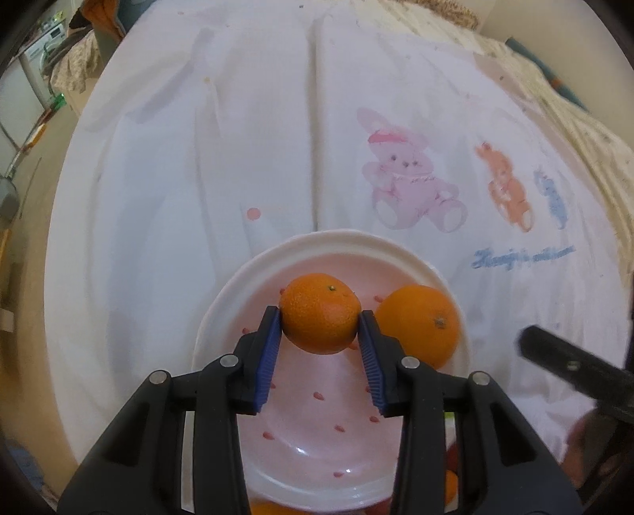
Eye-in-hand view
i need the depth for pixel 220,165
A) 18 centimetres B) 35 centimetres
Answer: A) 18 centimetres
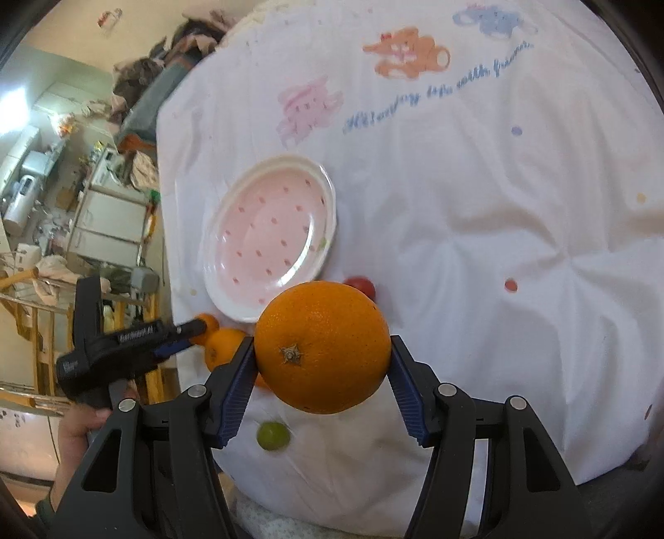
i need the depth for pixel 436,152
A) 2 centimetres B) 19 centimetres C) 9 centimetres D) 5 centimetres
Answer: B) 19 centimetres
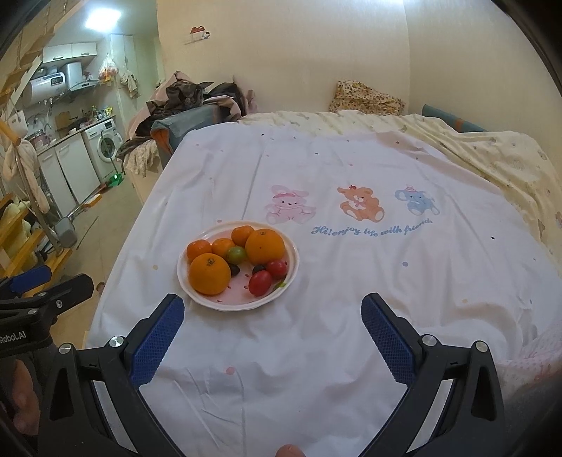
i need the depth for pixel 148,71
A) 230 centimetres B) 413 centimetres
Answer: A) 230 centimetres
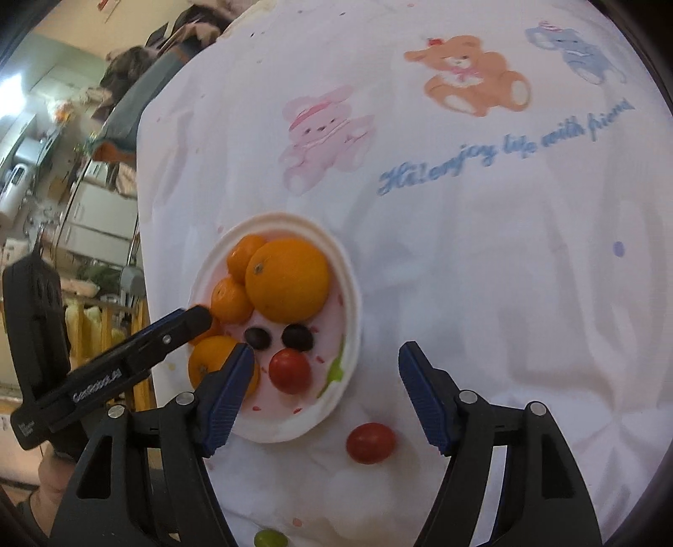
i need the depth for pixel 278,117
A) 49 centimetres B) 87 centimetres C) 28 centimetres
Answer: C) 28 centimetres
